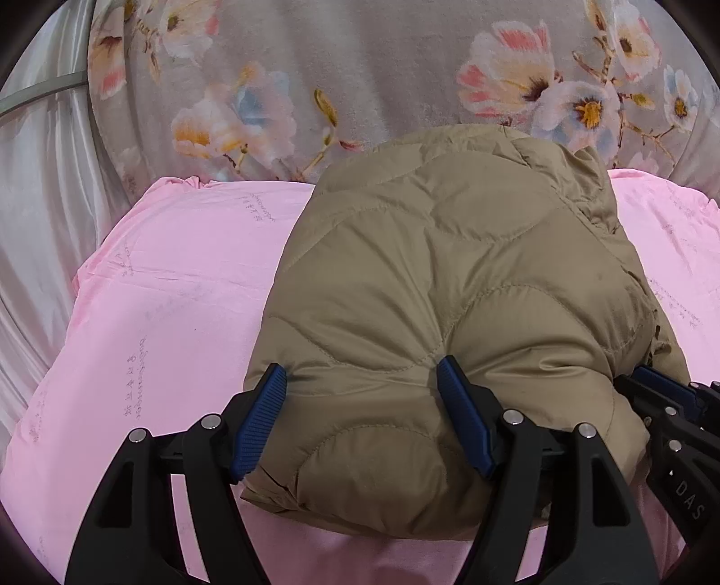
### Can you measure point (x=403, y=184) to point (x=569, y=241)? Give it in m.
0.105 m

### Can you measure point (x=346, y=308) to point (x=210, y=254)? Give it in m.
0.247 m

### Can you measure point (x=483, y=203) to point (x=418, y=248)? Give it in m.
0.048 m

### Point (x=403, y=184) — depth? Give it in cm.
16.2 cm

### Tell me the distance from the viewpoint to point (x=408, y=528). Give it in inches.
2.8 in

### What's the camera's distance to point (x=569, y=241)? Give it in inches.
4.4 in

